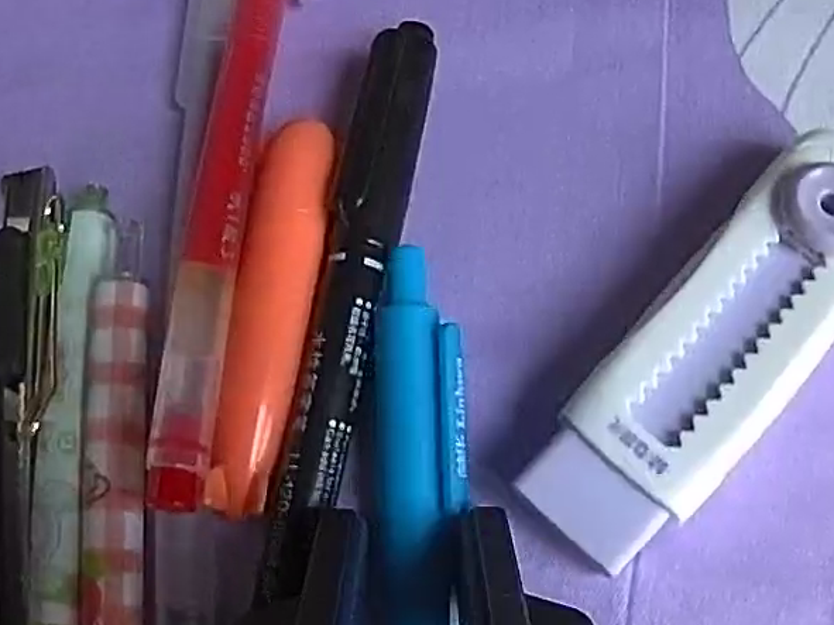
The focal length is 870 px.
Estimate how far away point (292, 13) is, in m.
0.167
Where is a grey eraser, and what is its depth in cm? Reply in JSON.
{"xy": [601, 512], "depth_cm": 11.5}
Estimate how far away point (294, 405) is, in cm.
13.1
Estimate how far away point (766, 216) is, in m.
0.122
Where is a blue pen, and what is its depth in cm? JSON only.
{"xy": [412, 563], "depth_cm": 11.9}
